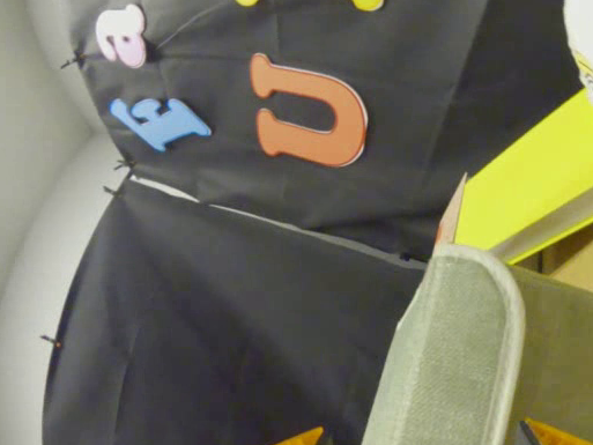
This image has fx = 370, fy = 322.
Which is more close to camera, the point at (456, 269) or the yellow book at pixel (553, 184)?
The point at (456, 269).
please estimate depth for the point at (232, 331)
1084 mm.
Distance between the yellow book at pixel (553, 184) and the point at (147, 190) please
1338 mm.
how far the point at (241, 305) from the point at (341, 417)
476 mm.
